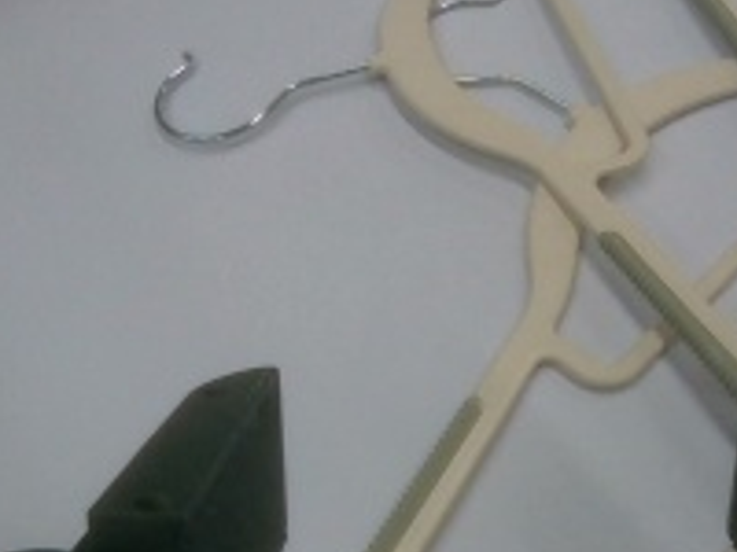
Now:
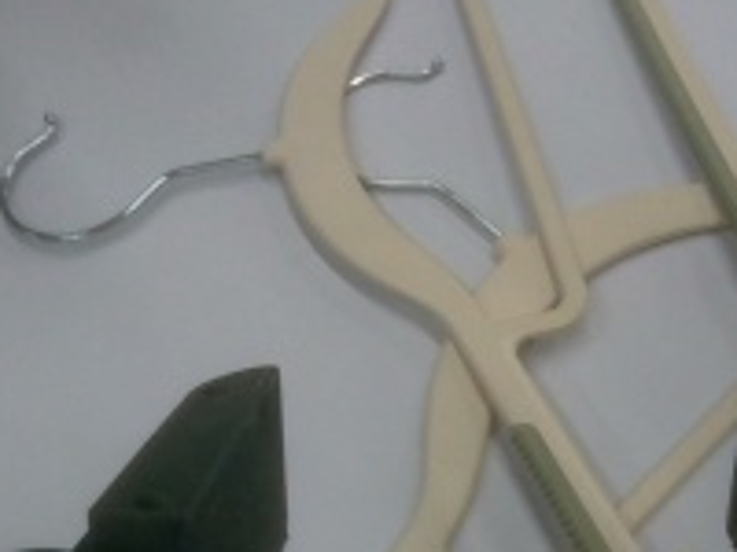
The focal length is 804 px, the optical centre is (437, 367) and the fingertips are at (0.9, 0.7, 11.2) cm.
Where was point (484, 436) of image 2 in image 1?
[576, 244]
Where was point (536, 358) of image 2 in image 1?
[611, 191]
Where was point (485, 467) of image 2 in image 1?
[579, 267]
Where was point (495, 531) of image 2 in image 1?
[593, 313]
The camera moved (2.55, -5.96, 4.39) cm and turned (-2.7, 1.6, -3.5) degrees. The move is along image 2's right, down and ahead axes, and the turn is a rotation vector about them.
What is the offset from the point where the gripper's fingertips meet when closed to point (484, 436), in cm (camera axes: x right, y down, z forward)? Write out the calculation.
Same point in image 1: (576, 244)
Lens distortion: small
Corrected for the turn = (576, 244) rotated by (2.7, -1.6, 3.5) degrees = (562, 214)
Shift in y = 214 − 436 = -222 px
Pixels from centre = 214 − 367 = -153 px
Depth = (focal length × move down − pixels from centre × move ahead) ÷ shift = (804 × (-5.96) − (-153) × 4.39) ÷ (-222) = (-4791.84 − (-671.67)) ÷ (-222) = -4120.17 ÷ (-222) = 18.6 cm
Right of the camera = (x − centre x) × depth ÷ focal length = (484 − 437) × 18.6 ÷ 804 = 1.1 cm
Down from the camera = (y − centre y) × depth ÷ focal length = (436 − 367) × 18.6 ÷ 804 = 1.6 cm
From the fingertips = (right, down, depth) − fingertips = (1.1, 1.6, 18.6) − (0.9, 0.7, 11.2) = (0.2, 0.9, 7.4) cm
Between the fingers? no
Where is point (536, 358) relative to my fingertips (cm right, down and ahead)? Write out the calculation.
Same point in image 1: (611, 191)
Lens distortion: small
Corrected for the turn = (611, 191) rotated by (2.7, -1.6, 3.5) degrees = (601, 162)
Shift in y = 162 − 358 = -196 px
Pixels from centre = 162 − 367 = -205 px
Depth = (focal length × move down − pixels from centre × move ahead) ÷ shift = (804 × (-5.96) − (-205) × 4.39) ÷ (-196) = (-4791.84 − (-899.95)) ÷ (-196) = -3891.89 ÷ (-196) = 19.9 cm
Right of the camera = (x − centre x) × depth ÷ focal length = (536 − 437) × 19.9 ÷ 804 = 2.5 cm
Down from the camera = (y − centre y) × depth ÷ focal length = (358 − 367) × 19.9 ÷ 804 = -0.2 cm
From the fingertips = (right, down, depth) − fingertips = (2.5, -0.2, 19.9) − (0.9, 0.7, 11.2) = (1.6, -0.9, 8.7) cm
Between the fingers? no
